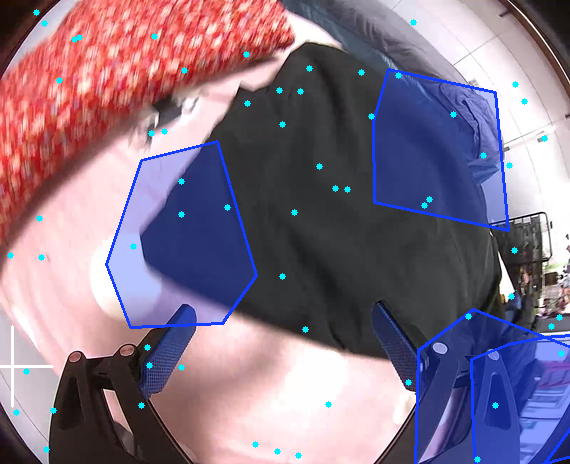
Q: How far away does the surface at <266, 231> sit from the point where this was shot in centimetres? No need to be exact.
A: 18 centimeters.
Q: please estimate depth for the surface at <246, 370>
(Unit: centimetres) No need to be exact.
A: 15 centimeters.
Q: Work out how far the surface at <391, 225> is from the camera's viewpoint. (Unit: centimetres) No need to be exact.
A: 21 centimeters.
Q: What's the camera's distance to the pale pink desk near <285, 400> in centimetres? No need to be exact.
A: 16 centimeters.
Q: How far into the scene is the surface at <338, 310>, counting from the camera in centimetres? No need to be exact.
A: 18 centimeters.
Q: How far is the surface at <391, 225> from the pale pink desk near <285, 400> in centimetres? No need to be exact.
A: 20 centimeters.
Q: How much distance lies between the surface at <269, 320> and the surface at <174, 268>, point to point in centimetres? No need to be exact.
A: 9 centimeters.
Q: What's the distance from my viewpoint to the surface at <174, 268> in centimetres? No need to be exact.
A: 15 centimeters.
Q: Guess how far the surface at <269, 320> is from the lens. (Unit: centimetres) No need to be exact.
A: 17 centimeters.
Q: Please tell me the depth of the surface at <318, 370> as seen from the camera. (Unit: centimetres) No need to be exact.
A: 17 centimeters.
